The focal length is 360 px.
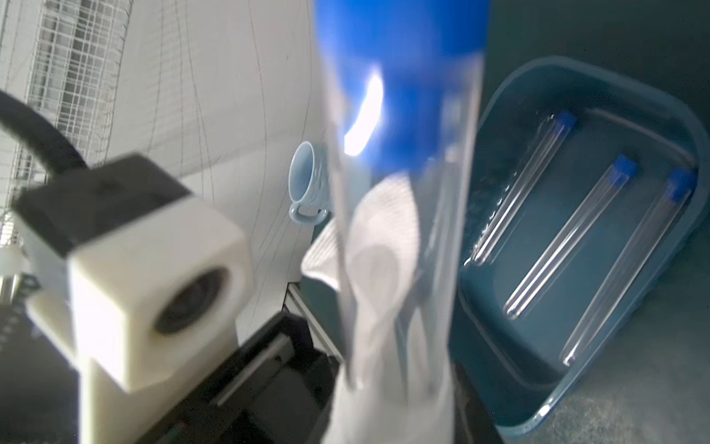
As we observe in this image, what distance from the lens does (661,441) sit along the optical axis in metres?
0.223

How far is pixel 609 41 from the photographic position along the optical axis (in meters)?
0.264

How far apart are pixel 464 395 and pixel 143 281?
0.244 feet

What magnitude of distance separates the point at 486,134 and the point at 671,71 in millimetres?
138

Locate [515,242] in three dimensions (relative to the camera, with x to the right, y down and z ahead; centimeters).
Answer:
(15.0, 1.7, 32.0)

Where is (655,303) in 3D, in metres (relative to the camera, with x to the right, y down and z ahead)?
(0.205, 0.052, 0.229)

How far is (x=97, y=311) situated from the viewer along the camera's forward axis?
83 millimetres

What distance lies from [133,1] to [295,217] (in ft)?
1.172

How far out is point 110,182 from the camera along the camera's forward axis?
98mm

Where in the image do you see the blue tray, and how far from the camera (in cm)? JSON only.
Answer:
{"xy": [572, 178], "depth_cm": 28.0}

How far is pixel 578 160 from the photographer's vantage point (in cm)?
27.7

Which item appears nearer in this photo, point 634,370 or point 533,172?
point 634,370

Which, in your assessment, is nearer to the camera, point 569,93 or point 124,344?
point 124,344

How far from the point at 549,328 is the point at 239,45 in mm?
569

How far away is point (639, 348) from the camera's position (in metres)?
0.236

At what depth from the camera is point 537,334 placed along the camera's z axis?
29.6cm

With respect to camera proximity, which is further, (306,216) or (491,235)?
(306,216)

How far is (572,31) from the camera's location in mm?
292
